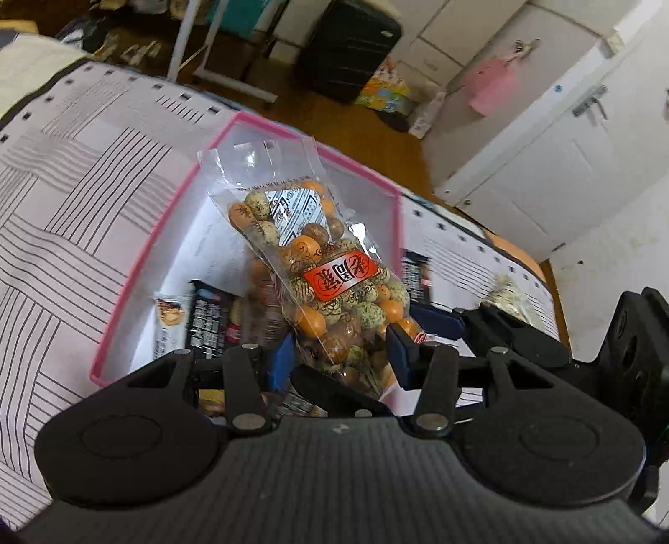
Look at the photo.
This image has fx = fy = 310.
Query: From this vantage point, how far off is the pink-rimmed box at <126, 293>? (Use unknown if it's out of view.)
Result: around 16.2 centimetres
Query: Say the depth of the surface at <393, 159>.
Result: around 143.9 centimetres
